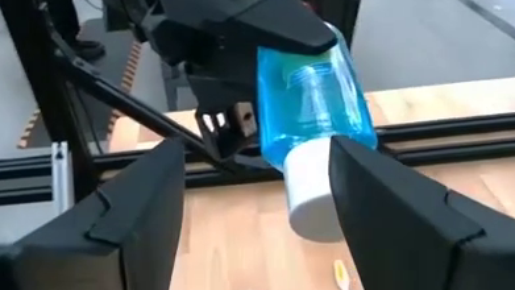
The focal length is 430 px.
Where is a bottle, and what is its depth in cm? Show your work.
Location: (312, 106)
Edges: (262, 156), (371, 120)
Span in the image = sqrt((371 - 262)^2 + (156 - 120)^2) = 115 px
Actual span: about 3.6 cm
Depth = focal length * actual span / span in the image = 430 * 3.6 / 115 = 13.5 cm
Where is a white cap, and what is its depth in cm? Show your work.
Location: (312, 215)
Edges: (304, 142), (318, 242)
Span in the image = sqrt((318 - 304)^2 + (242 - 142)^2) = 101 px
Actual span: about 2.7 cm
Depth = focal length * actual span / span in the image = 430 * 2.7 / 101 = 11.5 cm
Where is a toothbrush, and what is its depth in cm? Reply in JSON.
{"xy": [343, 277], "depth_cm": 48.3}
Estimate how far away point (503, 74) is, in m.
2.247
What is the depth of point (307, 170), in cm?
11.3
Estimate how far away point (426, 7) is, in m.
3.007
